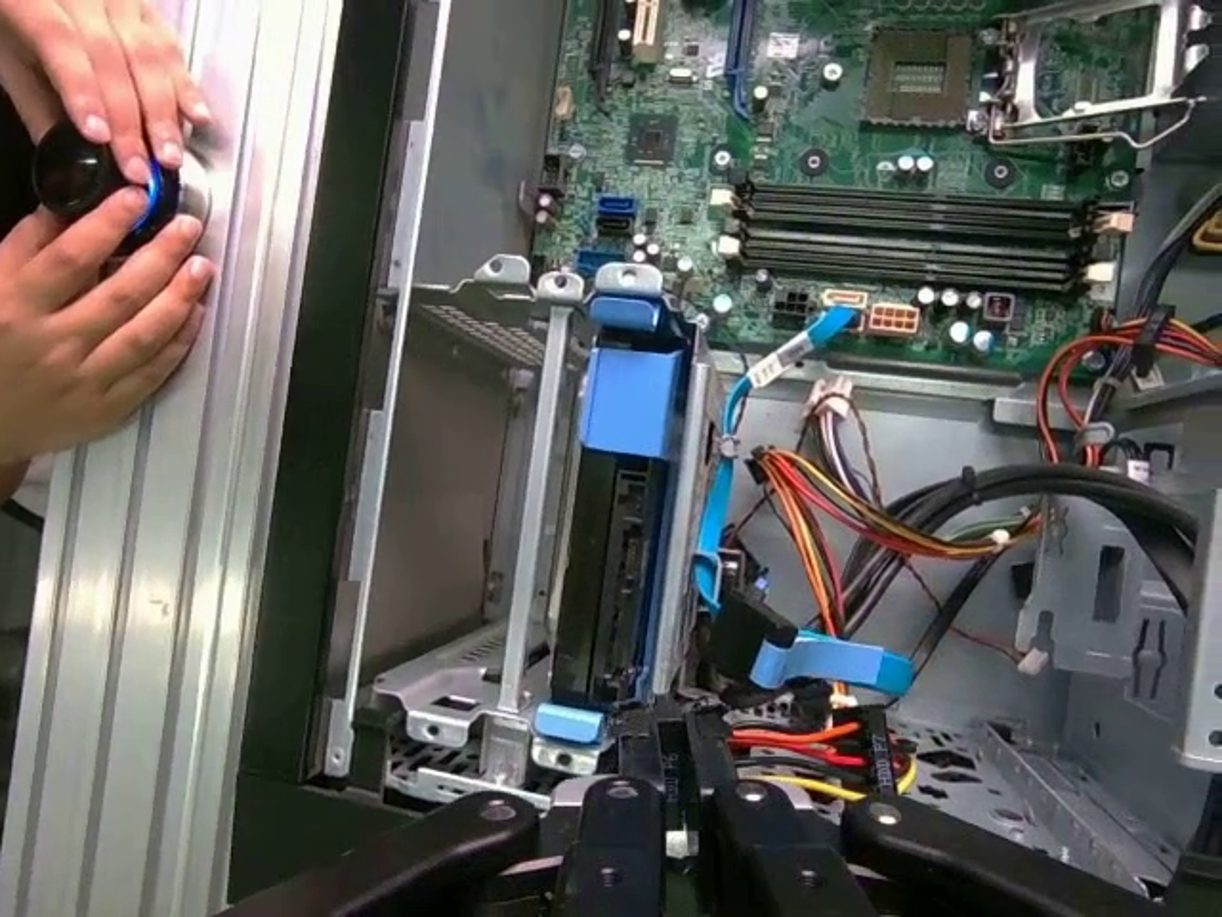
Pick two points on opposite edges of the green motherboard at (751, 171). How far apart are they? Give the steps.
Actual span ~ 24.2 cm
Opposite edges: (546, 159), (1131, 194)
Apparent span = sqrt((1131 - 546)**2 + (194 - 159)**2) = 586 px
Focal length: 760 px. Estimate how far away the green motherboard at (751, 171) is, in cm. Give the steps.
Distance = focal length * actual span / apparent span = 760 * 24.2 / 586 = 31.4 cm
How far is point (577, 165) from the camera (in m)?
0.35
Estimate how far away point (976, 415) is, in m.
0.32
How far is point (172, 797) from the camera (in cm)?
39.1
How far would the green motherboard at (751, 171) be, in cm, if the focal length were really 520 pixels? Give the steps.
Distance = focal length * actual span / apparent span = 520 * 24.2 / 586 = 21.5 cm
